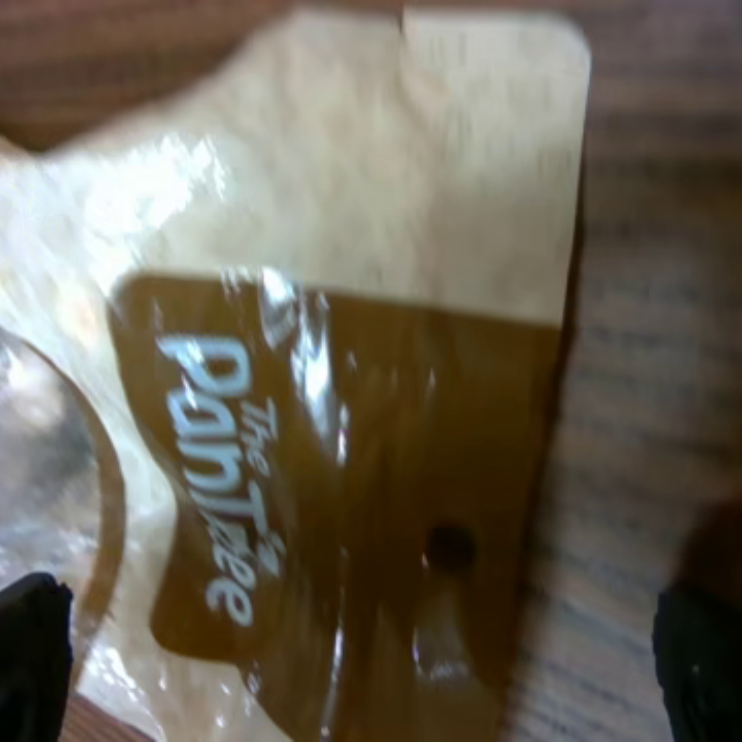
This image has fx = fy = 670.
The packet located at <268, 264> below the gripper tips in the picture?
no
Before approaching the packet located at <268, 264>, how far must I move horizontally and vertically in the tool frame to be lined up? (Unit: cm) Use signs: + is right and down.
[-1.8, -4.2]
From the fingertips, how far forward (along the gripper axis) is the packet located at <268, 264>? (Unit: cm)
3.3
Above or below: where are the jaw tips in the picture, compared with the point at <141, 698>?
above
